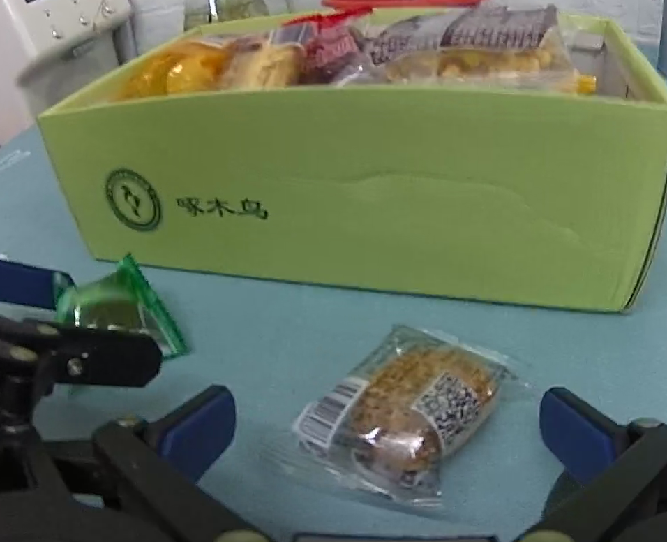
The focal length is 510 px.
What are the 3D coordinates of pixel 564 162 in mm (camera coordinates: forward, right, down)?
(159, 77, -37)

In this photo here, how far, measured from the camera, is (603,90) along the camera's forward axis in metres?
0.254

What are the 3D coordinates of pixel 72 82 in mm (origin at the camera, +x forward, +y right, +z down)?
(724, -429, -296)

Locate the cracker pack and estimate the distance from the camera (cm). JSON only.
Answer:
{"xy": [402, 418], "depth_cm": 13.8}

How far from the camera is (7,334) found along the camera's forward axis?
119 millimetres

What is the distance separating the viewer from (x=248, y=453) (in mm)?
172

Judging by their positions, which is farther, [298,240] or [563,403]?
[298,240]

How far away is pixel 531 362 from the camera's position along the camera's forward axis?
0.602 feet

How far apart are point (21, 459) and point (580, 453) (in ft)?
0.373

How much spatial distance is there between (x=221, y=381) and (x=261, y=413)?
2.5cm

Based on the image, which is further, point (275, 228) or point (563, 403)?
point (275, 228)

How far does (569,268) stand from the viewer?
0.605 feet

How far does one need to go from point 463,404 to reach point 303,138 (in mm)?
110

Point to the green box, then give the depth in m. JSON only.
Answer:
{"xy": [367, 194], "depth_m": 0.195}

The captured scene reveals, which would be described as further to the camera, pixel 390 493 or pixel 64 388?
pixel 64 388

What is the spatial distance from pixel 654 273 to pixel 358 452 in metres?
0.166

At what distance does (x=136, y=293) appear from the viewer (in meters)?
0.208

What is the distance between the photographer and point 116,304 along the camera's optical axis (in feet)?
0.651

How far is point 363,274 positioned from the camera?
0.728 ft
